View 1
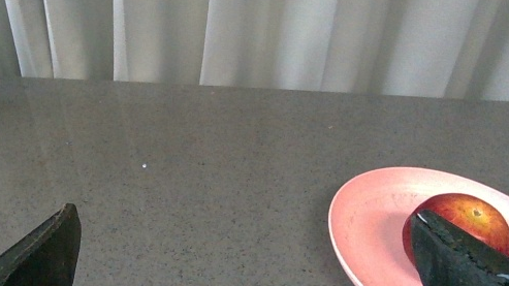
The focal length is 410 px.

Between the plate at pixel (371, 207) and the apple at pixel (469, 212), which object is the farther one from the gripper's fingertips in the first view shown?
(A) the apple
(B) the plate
(B) the plate
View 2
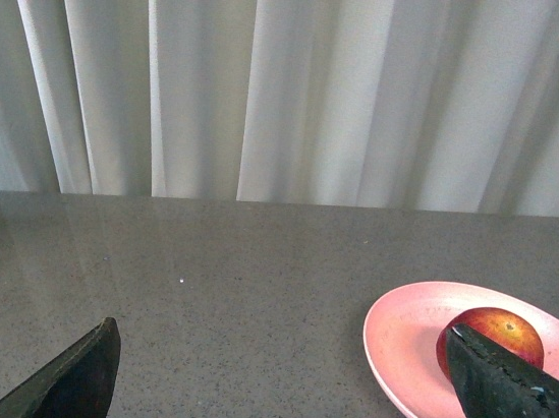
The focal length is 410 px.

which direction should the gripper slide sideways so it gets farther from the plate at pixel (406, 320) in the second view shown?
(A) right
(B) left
(B) left
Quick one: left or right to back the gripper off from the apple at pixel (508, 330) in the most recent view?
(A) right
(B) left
(B) left
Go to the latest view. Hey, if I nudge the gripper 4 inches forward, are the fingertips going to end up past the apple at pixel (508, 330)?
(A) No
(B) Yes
(A) No
